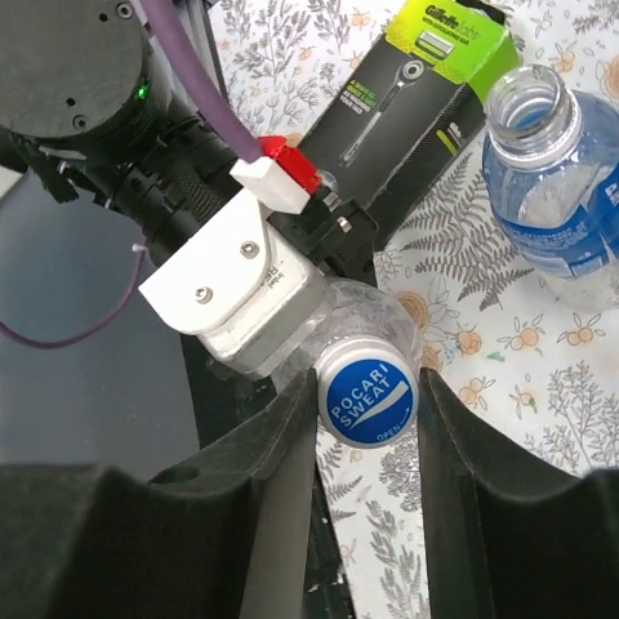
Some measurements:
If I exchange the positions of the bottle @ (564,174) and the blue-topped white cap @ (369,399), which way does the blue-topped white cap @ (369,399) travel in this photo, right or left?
right
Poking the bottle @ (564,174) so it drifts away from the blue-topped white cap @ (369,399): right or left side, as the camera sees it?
left
